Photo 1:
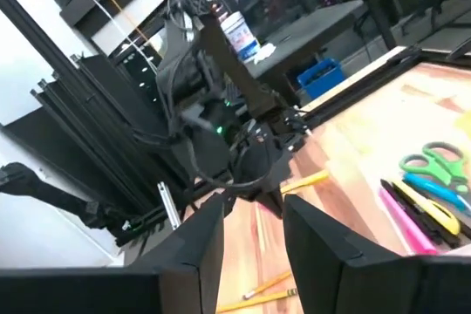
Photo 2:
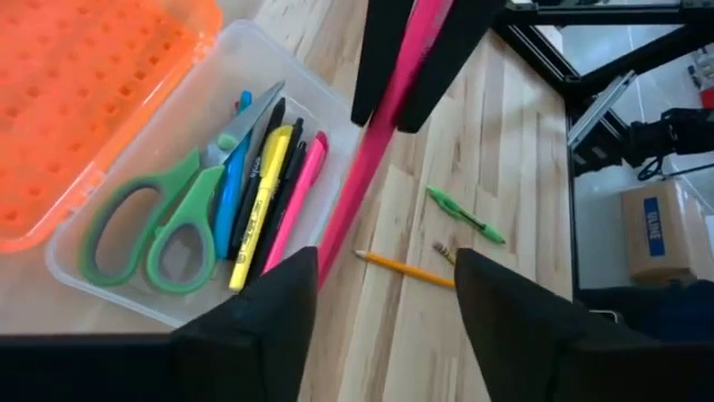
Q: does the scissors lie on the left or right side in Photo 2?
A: Left.
